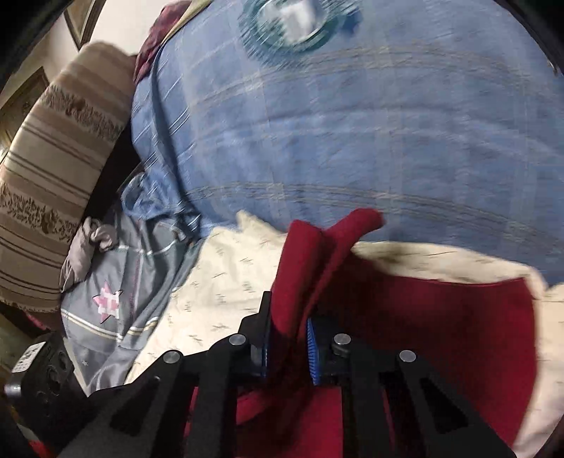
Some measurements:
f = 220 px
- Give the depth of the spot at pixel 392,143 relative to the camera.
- about 0.186 meters
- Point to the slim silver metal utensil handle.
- can't see any slim silver metal utensil handle
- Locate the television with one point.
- not in the image
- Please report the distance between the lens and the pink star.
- about 0.349 meters
